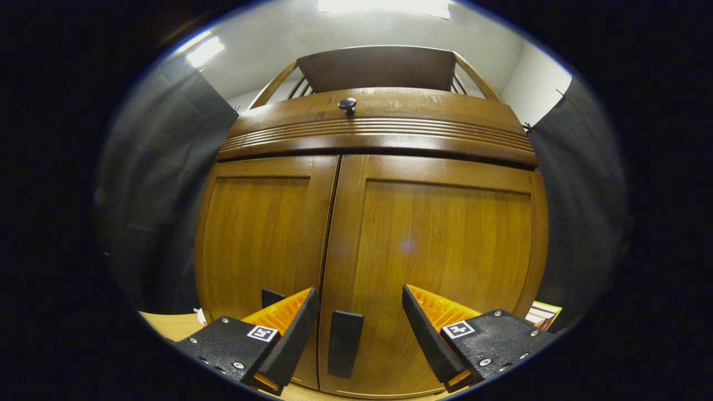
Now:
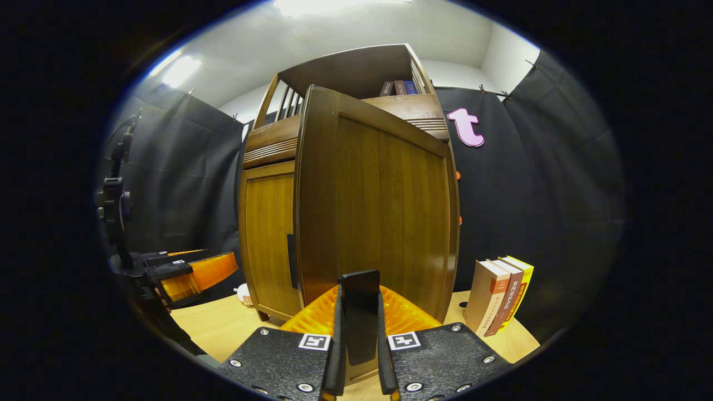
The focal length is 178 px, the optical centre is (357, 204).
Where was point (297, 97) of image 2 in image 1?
[311, 90]
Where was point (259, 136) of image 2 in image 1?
[250, 119]
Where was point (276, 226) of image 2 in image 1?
[245, 260]
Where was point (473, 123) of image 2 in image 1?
hidden
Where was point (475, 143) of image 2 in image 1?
hidden
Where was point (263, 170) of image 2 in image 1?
[242, 167]
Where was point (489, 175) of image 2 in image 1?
hidden
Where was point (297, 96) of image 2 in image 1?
[311, 89]
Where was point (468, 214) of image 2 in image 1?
hidden
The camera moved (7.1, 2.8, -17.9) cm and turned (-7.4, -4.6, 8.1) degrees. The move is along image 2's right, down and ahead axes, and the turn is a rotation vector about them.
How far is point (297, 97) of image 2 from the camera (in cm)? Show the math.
Same point in image 1: (311, 90)
Lens distortion: too large to triangulate
Depth: about 76.7 cm
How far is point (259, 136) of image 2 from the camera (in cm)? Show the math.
Same point in image 1: (250, 119)
Lens distortion: too large to triangulate
Depth: about 47.9 cm
